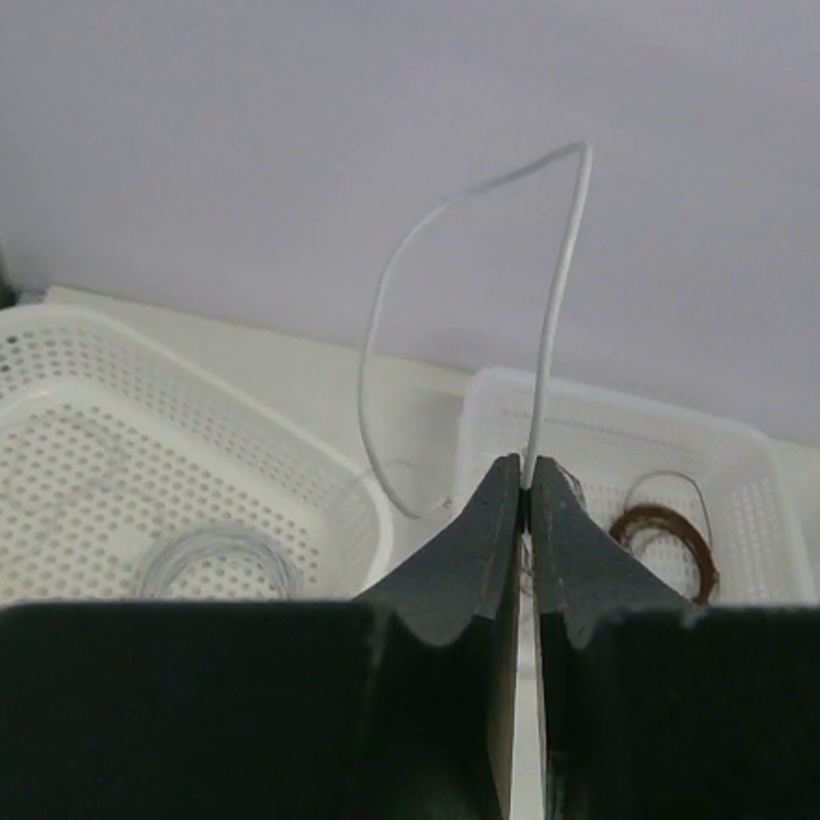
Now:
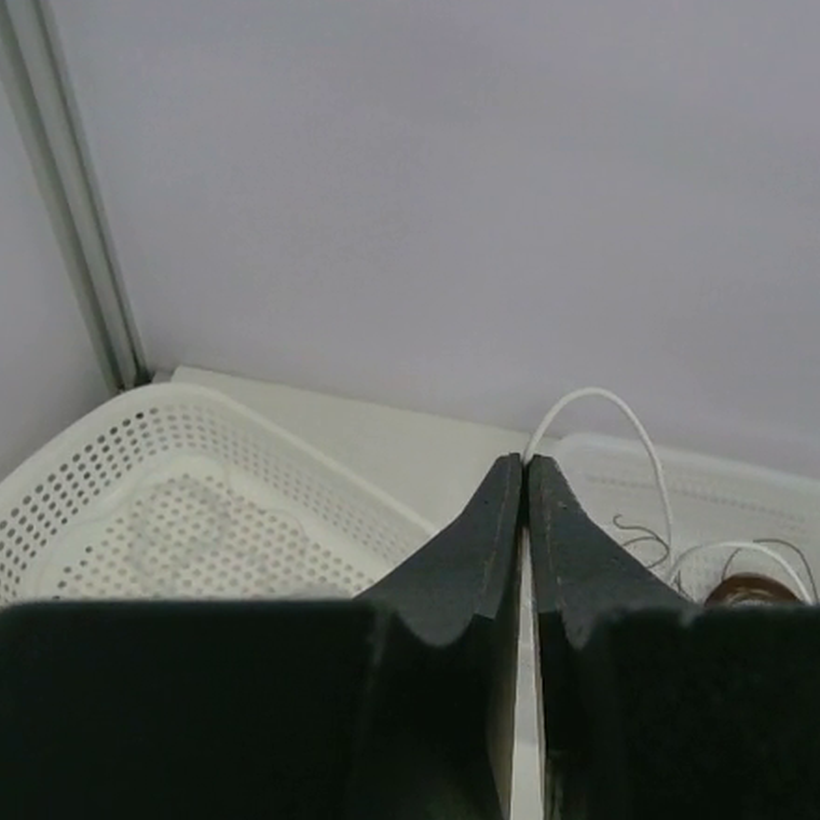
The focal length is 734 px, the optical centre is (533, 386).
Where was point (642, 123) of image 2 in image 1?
[579, 53]
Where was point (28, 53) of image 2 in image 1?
out of view
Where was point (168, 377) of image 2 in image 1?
[40, 298]
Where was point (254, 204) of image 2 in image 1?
[150, 107]
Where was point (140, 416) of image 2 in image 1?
[12, 340]
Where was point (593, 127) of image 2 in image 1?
[530, 53]
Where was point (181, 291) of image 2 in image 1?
[57, 202]
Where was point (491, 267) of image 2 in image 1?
[411, 193]
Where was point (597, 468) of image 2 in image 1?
[509, 402]
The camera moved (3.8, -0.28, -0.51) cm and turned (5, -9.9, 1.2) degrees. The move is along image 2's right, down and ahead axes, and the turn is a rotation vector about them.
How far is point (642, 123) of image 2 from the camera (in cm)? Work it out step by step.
In image 1: (579, 53)
Lens distortion: small
Corrected for the turn = (579, 53) rotated by (-5, 9.9, -1.2) degrees = (699, 118)
Parallax in x = 699 - 642 = 57 px
Pixels from centre = 699 - 533 = 166 px
Depth = (focal length * move right - pixels from centre * move ahead) / parallax = (734 * 3.8 - 166 * (-0.51)) / 57 = (2789.2 - (-84.66)) / 57 = 2873.86 / 57 = 50.4 cm
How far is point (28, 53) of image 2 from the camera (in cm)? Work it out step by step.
In image 1: out of view, so can't triangulate
Depth ~ 47.4 cm
